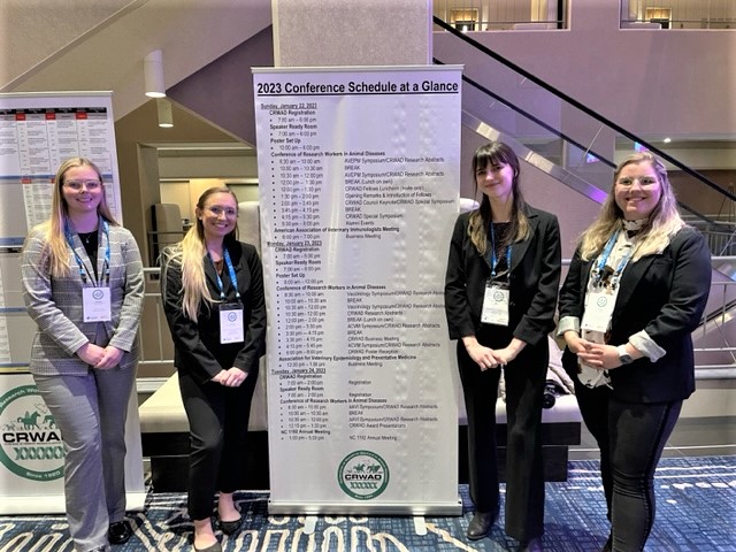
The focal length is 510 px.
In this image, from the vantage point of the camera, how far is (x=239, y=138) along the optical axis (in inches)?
219

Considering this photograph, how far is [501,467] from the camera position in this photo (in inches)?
110

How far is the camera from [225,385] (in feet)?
7.07

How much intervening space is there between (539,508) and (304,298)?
1.35m

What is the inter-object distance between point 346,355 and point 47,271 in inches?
50.8

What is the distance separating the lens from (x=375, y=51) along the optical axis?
2340 millimetres

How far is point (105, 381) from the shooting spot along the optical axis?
2154 millimetres

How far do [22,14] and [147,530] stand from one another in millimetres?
4078

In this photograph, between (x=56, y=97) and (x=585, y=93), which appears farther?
(x=585, y=93)

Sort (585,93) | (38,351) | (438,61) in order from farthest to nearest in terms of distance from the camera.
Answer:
(585,93) → (438,61) → (38,351)

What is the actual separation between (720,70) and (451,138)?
705 centimetres

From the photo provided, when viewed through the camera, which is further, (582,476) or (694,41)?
(694,41)

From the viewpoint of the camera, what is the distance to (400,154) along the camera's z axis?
2.27 metres

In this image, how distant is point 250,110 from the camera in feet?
17.9

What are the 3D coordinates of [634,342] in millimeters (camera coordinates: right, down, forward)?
(910, 226, 1738)

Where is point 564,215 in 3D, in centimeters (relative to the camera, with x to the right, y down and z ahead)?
(241, -74, 626)

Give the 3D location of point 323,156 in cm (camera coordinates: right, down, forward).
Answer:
(-20, -54, 229)

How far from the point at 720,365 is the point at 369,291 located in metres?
4.25

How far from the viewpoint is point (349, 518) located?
248 cm

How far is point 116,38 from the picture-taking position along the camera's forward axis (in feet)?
14.6

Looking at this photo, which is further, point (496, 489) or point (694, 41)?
point (694, 41)

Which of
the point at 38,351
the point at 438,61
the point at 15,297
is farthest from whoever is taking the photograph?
the point at 438,61

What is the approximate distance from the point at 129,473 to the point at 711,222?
5.25m
